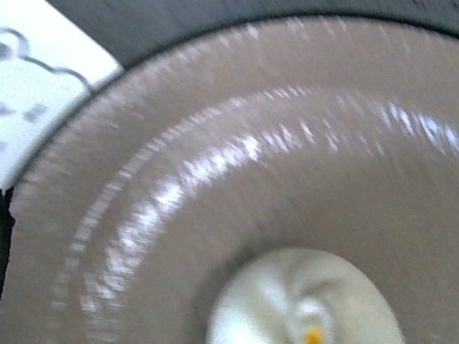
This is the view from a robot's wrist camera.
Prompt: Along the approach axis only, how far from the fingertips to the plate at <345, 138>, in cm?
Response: 8.8 cm.

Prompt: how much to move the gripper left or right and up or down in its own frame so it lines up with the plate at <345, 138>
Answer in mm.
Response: Right by 50 mm, down by 42 mm.

